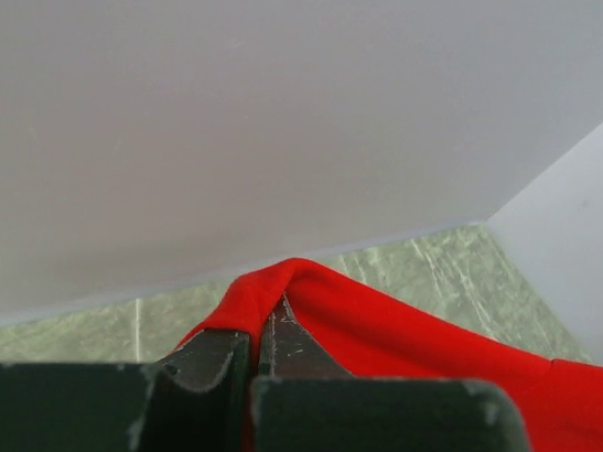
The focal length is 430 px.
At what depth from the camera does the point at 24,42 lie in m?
0.13

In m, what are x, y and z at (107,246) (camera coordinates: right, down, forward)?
(-0.109, 0.011, 0.237)

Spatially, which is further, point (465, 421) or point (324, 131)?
point (324, 131)

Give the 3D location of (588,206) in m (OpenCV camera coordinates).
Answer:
(0.344, -0.023, 0.531)

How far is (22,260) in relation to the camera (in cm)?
21.0

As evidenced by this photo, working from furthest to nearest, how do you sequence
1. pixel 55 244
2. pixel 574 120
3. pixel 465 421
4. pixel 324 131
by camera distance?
pixel 574 120 → pixel 324 131 → pixel 55 244 → pixel 465 421

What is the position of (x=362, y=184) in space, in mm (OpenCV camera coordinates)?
(46, -32, 336)

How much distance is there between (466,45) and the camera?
25.7cm

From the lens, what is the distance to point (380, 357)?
0.546ft

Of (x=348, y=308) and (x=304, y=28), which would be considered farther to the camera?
(x=304, y=28)

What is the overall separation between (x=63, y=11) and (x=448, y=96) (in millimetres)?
236

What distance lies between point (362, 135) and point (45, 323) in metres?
0.22

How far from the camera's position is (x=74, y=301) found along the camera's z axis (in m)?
0.25

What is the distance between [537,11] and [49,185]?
0.28m

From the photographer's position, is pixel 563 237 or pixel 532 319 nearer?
pixel 532 319

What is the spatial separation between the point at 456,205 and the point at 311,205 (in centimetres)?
24.3

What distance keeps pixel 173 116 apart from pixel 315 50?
7.1 cm

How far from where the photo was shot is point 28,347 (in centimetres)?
22.7

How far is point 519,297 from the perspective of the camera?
526 millimetres

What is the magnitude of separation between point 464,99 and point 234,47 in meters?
0.19

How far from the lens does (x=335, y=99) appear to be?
0.24 m

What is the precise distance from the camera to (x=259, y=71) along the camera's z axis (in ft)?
0.63

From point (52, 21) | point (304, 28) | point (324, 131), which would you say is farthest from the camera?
point (324, 131)
